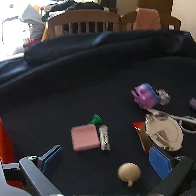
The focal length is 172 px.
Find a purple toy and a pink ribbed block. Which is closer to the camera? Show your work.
Purple toy: pixel (145, 97), depth ≈ 31.9 cm
Pink ribbed block: pixel (85, 140), depth ≈ 28.1 cm
Comparison: 28.1 < 31.9
Answer: pink ribbed block
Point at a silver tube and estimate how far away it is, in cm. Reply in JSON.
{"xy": [104, 140], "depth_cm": 28.0}
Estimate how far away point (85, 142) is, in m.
0.278
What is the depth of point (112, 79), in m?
0.413
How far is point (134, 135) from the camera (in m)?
0.299
